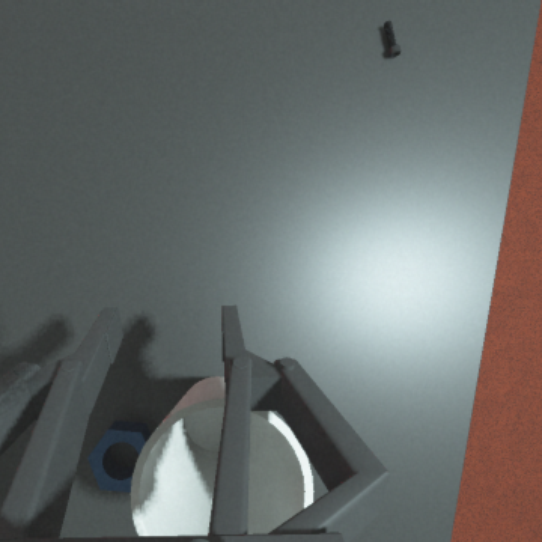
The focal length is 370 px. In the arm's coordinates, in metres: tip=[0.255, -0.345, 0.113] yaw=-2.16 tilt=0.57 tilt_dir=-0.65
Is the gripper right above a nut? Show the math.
Nut: pixel (104, 459)
Where the gripper would land: (183, 315)
Error right in the picture ≈ -0.045 m
Error up in the picture ≈ -0.079 m
Picture right, in the arm's axes = (cos(yaw), sin(yaw)) = (cos(-2.16), sin(-2.16)) = (-0.556, -0.831)
Picture up, in the arm's axes = (-sin(yaw), cos(yaw)) = (0.831, -0.556)
Move = error right * picture right + error up * picture up = -0.045 * (-0.556, -0.831) + (-0.079) * (0.831, -0.556) = (-0.041, 0.081) m
Goal = tip + move = (0.255, -0.345) + (-0.041, 0.081) = (0.214, -0.264) m
Length of the move = sqrt((-0.041)^2 + 0.081^2) = 0.091 m
Lined up (within 0.02 m)? 0.091 >= 0.02, so no
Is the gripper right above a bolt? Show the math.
Bolt: pixel (392, 41)
Where the gripper would land: (183, 315)
Error right in the picture ≈ 0.140 m
Error up in the picture ≈ 0.178 m
Picture right, in the arm's axes = (cos(yaw), sin(yaw)) = (cos(-2.16), sin(-2.16)) = (-0.556, -0.831)
Picture up, in the arm's axes = (-sin(yaw), cos(yaw)) = (0.831, -0.556)
Move = error right * picture right + error up * picture up = 0.140 * (-0.556, -0.831) + 0.178 * (0.831, -0.556) = (0.070, -0.215) m
Goal = tip + move = (0.255, -0.345) + (0.070, -0.215) = (0.325, -0.560) m
Length of the move = sqrt(0.070^2 + (-0.215)^2) = 0.226 m
Lined up (within 0.02 m)? 0.226 >= 0.02, so no
